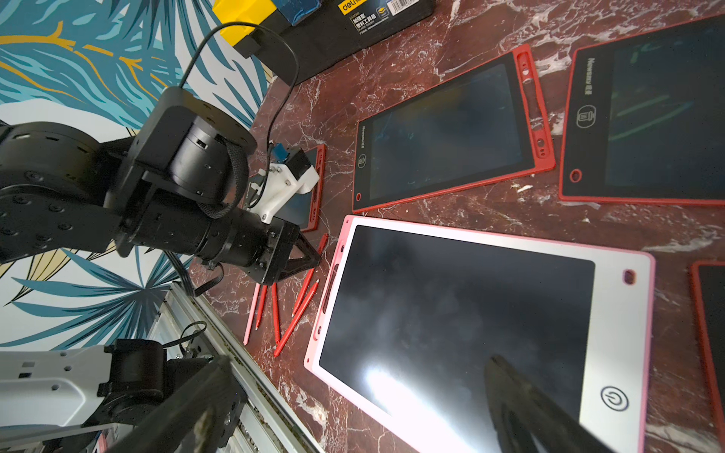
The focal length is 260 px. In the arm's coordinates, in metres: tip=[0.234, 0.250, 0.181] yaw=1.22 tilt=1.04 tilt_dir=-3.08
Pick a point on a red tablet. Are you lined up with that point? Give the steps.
Red tablet: at (466, 136)
Spot straight below the gripper: (466, 361)
Error right in the image ≈ 0.039 m
Error up in the image ≈ 0.209 m
Image right, in the arm's axes = (cos(yaw), sin(yaw)) = (cos(1.22), sin(1.22)) = (0.344, 0.939)
Image up, in the arm's axes = (-sin(yaw), cos(yaw)) = (-0.939, 0.344)
Move = error right * image right + error up * image up = 0.039 * (0.344, 0.939) + 0.209 * (-0.939, 0.344) = (-0.183, 0.109) m
Target = tip + move = (0.234, 0.250) + (-0.183, 0.109) = (0.051, 0.359) m
Distance to move = sqrt((-0.183)^2 + 0.109^2) = 0.213 m
Lined up (within 0.02 m)? 0.213 >= 0.02, so no
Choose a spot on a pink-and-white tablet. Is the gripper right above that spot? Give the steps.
Pink-and-white tablet: at (436, 298)
Spot straight below the gripper: (466, 361)
Error right in the image ≈ -0.019 m
Error up in the image ≈ 0.052 m
Image right, in the arm's axes = (cos(yaw), sin(yaw)) = (cos(1.22), sin(1.22)) = (0.344, 0.939)
Image up, in the arm's axes = (-sin(yaw), cos(yaw)) = (-0.939, 0.344)
Move = error right * image right + error up * image up = -0.019 * (0.344, 0.939) + 0.052 * (-0.939, 0.344) = (-0.055, 0.000) m
Target = tip + move = (0.234, 0.250) + (-0.055, 0.000) = (0.179, 0.250) m
Distance to move = sqrt((-0.055)^2 + 0.000^2) = 0.055 m
Lined up (within 0.02 m)? 0.055 >= 0.02, so no
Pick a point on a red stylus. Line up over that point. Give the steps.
Red stylus: at (275, 301)
Spot straight below the gripper: (466, 361)
Error right in the image ≈ -0.264 m
Error up in the image ≈ 0.072 m
Image right, in the arm's axes = (cos(yaw), sin(yaw)) = (cos(1.22), sin(1.22)) = (0.344, 0.939)
Image up, in the arm's axes = (-sin(yaw), cos(yaw)) = (-0.939, 0.344)
Move = error right * image right + error up * image up = -0.264 * (0.344, 0.939) + 0.072 * (-0.939, 0.344) = (-0.158, -0.223) m
Target = tip + move = (0.234, 0.250) + (-0.158, -0.223) = (0.076, 0.027) m
Distance to move = sqrt((-0.158)^2 + (-0.223)^2) = 0.273 m
Lined up to begin with (within 0.02 m)? 0.273 >= 0.02, so no
